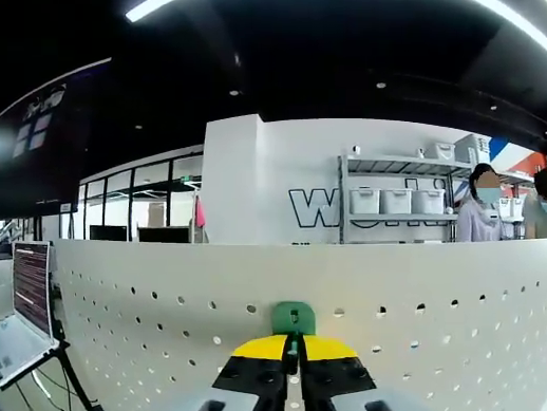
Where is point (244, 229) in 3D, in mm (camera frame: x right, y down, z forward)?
(-328, 271, 2504)

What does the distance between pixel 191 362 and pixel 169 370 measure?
0.030 metres

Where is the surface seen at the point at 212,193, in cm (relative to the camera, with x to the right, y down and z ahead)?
(-73.5, -14.9, 264.7)

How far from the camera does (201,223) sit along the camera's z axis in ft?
8.087

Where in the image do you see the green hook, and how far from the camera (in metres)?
(291, 318), 0.111 metres

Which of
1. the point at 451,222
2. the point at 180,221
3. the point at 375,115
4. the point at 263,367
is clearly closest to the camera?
the point at 263,367

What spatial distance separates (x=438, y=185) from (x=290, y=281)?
305.1 cm

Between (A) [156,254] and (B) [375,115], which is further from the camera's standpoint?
(B) [375,115]

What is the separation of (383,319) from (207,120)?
10.762 ft

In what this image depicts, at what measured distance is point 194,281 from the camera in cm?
12.9

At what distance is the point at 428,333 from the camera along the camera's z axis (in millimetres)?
94

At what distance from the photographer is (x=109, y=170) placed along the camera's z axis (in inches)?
160.89

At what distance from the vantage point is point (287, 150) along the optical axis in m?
2.737

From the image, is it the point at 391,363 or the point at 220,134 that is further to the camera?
the point at 220,134

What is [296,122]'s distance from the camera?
2767mm

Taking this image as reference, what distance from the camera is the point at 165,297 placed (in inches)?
5.27

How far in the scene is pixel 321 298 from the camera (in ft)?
0.366

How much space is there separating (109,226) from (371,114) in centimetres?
354.2
